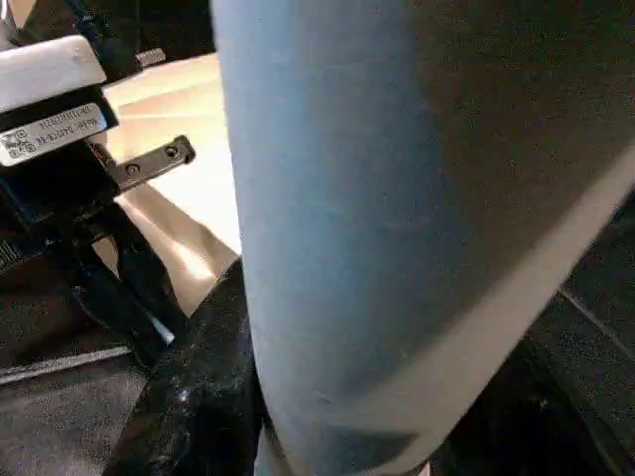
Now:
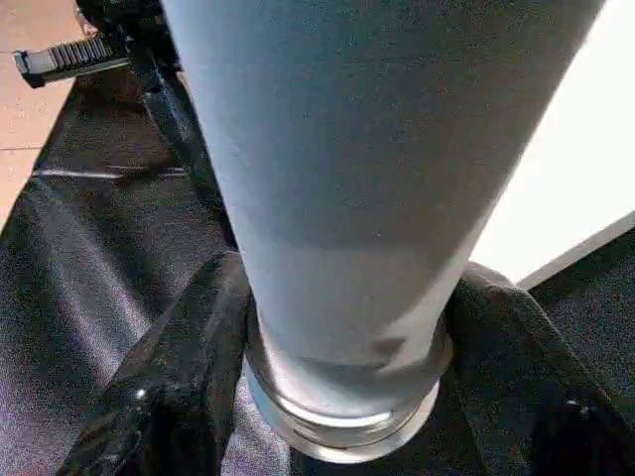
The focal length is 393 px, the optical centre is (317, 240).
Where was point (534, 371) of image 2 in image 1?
on the gripper
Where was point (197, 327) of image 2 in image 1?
on the gripper
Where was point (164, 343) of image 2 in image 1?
on the gripper
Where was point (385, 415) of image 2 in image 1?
out of view
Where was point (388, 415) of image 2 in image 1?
out of view
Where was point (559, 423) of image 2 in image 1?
on the gripper
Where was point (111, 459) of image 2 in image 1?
on the gripper
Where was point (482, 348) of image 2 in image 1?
on the gripper
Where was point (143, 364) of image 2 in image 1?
on the gripper
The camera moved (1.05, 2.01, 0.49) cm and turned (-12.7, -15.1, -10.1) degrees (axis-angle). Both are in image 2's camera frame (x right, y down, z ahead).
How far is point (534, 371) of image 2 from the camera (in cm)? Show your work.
Match in image 1: it moves with the camera, so can't triangulate
Estimated depth ≈ 6.5 cm
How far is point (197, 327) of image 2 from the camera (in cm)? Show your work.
Match in image 1: it moves with the camera, so can't triangulate
Estimated depth ≈ 7.0 cm
